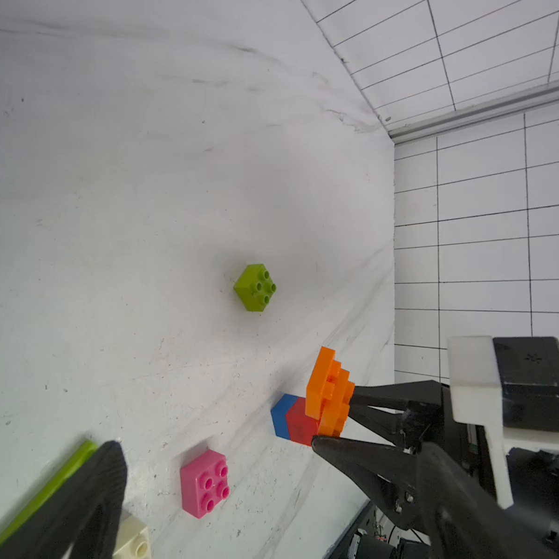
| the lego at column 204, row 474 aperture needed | 37 mm |
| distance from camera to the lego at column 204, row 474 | 241 mm |
